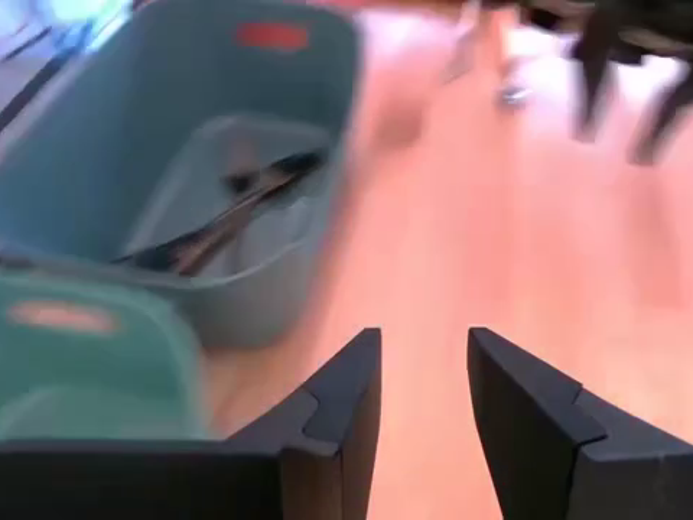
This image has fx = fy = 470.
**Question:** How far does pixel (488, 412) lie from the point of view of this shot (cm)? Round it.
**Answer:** 9 cm, roughly.

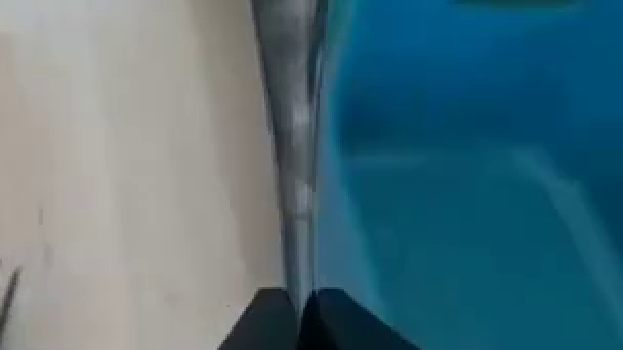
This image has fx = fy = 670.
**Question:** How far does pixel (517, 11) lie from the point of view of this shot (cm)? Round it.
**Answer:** 26 cm, roughly.

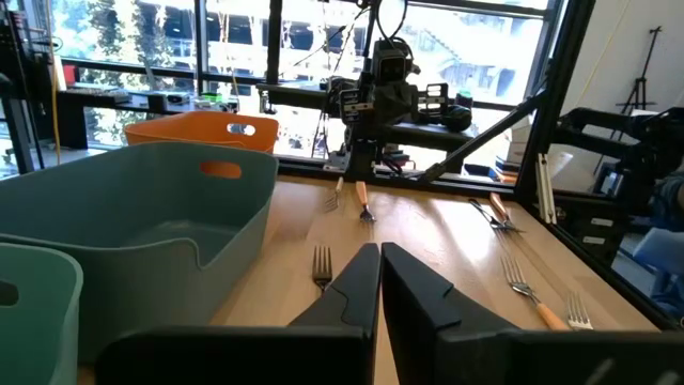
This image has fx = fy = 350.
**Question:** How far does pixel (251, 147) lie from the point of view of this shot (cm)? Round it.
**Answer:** 72 cm, roughly.

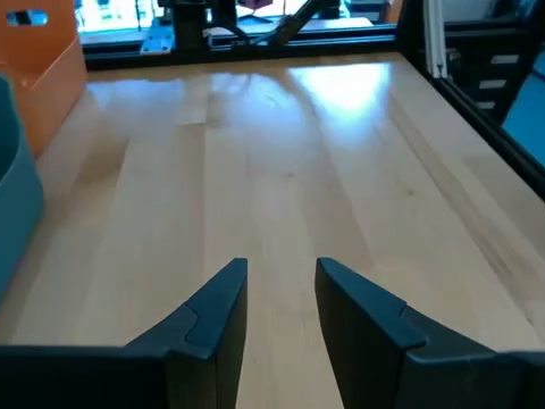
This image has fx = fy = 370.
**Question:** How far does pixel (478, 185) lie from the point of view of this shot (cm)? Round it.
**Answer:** 39 cm, roughly.

